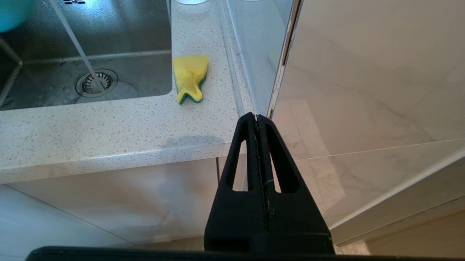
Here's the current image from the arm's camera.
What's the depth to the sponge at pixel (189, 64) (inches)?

15.2 in

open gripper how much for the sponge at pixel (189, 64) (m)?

0.047 m

